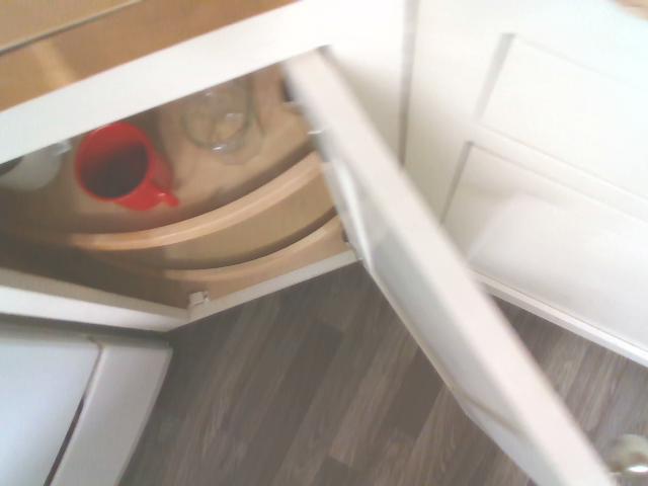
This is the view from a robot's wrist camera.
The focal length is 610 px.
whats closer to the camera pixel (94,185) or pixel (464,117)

Weighing pixel (94,185) against pixel (464,117) for camera distance, the nearer is pixel (464,117).

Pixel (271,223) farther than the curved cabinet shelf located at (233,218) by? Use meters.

Along the optical axis, pixel (271,223) is offset behind the curved cabinet shelf located at (233,218) by 0.328 m.

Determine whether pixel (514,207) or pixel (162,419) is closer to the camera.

In the depth comparison of pixel (514,207) and pixel (162,419), the closer one is pixel (514,207).

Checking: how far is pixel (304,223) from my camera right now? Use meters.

The distance from the camera to pixel (304,223) is 1.030 m.

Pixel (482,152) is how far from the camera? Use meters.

Pixel (482,152) sits 0.499 m from the camera.

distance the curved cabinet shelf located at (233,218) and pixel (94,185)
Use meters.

The vector from the curved cabinet shelf located at (233,218) to pixel (94,185) has a length of 0.157 m.

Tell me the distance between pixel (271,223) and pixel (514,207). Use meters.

The distance of pixel (271,223) from pixel (514,207) is about 0.522 m.

